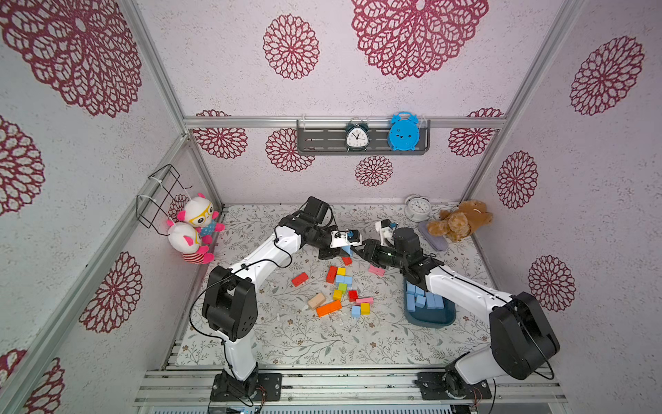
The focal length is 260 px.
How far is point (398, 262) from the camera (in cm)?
72.0
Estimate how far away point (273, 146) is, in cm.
104.3
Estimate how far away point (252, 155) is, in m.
1.075
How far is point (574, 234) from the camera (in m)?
0.713
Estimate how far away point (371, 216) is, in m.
1.203
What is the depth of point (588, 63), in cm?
67.2
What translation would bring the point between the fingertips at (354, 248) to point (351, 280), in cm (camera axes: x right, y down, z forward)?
-0.3, 12.5, 10.7
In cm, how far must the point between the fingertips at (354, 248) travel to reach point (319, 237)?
16.7
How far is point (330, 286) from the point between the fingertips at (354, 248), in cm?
20.9
